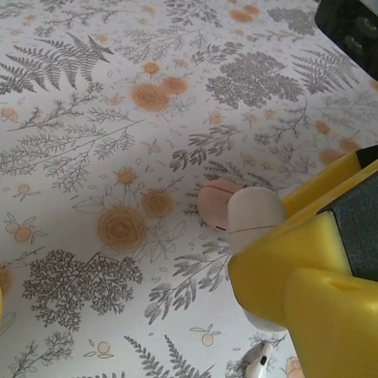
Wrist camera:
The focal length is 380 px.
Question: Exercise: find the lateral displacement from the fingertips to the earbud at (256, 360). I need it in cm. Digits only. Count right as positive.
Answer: 7.3

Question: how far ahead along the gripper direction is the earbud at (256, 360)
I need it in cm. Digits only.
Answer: 9.4

